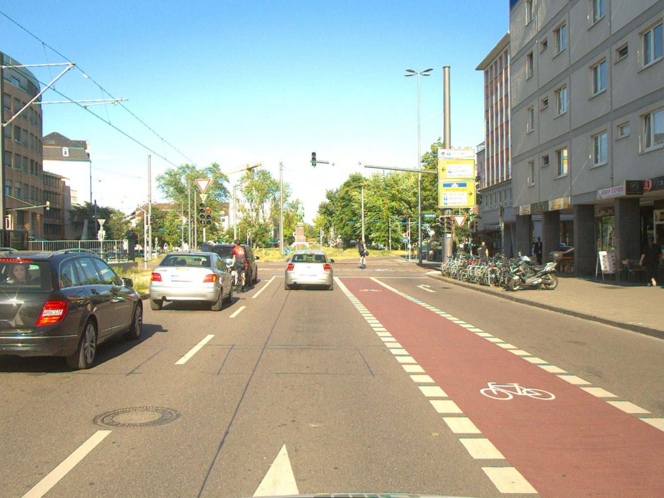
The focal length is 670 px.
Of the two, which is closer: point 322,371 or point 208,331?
point 322,371

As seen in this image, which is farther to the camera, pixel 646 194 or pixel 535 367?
pixel 646 194

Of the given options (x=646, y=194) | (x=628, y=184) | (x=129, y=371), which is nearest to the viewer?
(x=129, y=371)

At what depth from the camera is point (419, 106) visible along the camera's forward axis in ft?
169

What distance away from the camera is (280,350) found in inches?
400

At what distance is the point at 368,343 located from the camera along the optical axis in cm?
1098

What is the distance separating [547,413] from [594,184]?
2373 cm

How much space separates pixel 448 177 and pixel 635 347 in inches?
1156

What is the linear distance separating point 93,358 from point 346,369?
321cm

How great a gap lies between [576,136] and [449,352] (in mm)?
22780

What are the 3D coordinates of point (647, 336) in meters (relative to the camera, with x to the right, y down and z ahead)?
(5.77, 1.52, 12.29)

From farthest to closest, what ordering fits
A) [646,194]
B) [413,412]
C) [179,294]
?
[646,194], [179,294], [413,412]

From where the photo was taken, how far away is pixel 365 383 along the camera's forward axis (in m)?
7.76

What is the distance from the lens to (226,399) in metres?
6.84

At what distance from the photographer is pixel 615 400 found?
23.0 feet

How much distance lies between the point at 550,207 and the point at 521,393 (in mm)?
27796

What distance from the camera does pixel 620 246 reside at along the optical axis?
26.0 meters

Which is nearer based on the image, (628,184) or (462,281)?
(628,184)

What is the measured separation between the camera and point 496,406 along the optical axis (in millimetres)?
6656

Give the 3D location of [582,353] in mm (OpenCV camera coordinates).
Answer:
(3812, 1513, 10209)

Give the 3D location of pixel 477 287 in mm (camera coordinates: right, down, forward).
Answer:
(5621, 1432, 25996)

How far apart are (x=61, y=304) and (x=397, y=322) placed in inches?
307

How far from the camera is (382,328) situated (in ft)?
42.4
